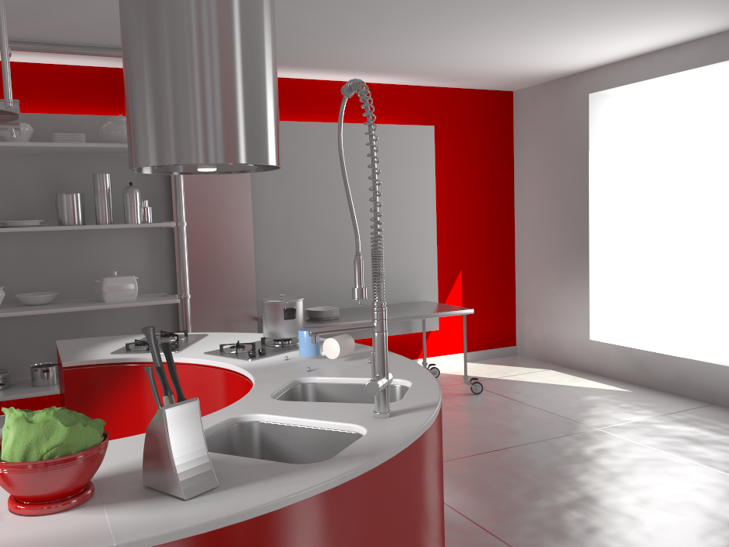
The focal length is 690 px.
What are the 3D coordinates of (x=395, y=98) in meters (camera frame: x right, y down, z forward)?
(0.27, -1.56, 6.20)

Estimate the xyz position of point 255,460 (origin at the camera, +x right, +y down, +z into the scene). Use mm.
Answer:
(-248, 424, 1554)

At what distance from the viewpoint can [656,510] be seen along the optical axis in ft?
10.7

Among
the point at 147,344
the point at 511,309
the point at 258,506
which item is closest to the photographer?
the point at 258,506

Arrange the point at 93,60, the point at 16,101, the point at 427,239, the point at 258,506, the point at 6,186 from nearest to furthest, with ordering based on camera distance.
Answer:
the point at 16,101, the point at 258,506, the point at 6,186, the point at 93,60, the point at 427,239

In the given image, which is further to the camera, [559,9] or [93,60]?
[93,60]

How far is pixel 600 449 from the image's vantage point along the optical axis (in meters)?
4.12

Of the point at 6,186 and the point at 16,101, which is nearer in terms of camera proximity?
the point at 16,101

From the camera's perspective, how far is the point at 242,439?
75.9 inches

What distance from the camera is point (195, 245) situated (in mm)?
5113

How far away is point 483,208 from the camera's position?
669 centimetres

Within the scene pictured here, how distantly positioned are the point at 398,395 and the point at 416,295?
3.78 metres

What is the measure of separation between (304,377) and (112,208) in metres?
2.70

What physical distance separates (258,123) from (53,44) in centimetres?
237

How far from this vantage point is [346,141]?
5689 millimetres

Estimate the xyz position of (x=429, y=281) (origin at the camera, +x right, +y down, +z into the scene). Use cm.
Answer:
(58, 7, 612)

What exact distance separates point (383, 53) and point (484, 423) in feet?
8.91

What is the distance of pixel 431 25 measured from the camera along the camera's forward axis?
170 inches

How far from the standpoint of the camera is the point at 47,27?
13.3 ft

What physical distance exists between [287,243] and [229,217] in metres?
0.54

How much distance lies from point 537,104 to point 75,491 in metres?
5.93

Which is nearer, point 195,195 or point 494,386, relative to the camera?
point 195,195

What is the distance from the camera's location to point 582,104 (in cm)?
596
